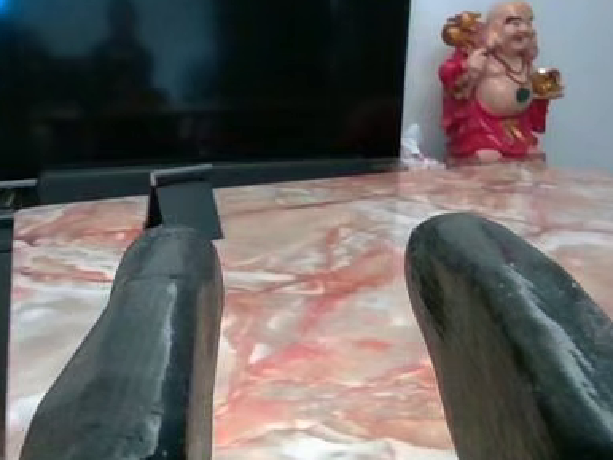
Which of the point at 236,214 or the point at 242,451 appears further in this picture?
the point at 236,214

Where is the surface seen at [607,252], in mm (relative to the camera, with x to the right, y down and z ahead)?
(299, 23, 680)

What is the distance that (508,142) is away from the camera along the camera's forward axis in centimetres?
173.0

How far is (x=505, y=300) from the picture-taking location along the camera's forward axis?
0.246ft

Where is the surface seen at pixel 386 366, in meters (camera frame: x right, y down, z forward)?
(0.052, 0.093, 0.437)

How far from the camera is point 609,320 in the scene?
7.3 cm

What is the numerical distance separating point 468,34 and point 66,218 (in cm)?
125.1

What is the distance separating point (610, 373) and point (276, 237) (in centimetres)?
64.7

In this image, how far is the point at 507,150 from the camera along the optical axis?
1725 mm

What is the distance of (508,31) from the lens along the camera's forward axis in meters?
1.678

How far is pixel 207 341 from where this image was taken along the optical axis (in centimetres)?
7.6

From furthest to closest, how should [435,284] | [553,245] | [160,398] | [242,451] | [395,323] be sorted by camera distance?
[553,245], [395,323], [242,451], [435,284], [160,398]

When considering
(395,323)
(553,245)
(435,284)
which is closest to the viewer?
(435,284)

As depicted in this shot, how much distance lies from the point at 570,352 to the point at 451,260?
24 mm

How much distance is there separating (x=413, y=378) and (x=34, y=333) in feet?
0.926

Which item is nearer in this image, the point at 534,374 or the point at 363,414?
the point at 534,374

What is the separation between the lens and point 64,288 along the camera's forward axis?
55.3cm

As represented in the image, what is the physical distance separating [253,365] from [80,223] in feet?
1.385

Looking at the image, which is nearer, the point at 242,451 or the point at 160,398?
the point at 160,398

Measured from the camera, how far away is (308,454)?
342 mm

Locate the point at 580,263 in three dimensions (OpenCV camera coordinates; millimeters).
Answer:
(260, 33, 646)

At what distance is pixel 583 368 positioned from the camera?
0.216 feet

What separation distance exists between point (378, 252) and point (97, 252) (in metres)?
0.294
